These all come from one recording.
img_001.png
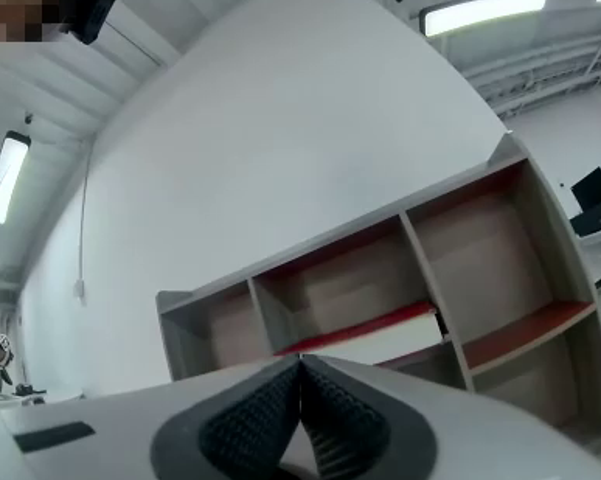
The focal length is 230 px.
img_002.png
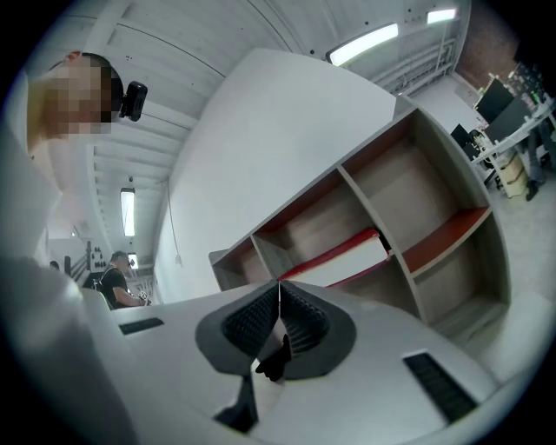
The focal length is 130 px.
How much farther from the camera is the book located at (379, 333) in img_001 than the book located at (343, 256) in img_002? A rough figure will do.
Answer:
3 inches
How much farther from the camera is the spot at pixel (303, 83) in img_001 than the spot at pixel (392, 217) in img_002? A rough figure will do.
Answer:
15 inches
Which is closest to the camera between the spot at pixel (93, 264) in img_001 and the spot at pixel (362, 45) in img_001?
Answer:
the spot at pixel (362, 45) in img_001
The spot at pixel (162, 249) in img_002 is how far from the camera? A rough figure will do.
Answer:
about 69 inches
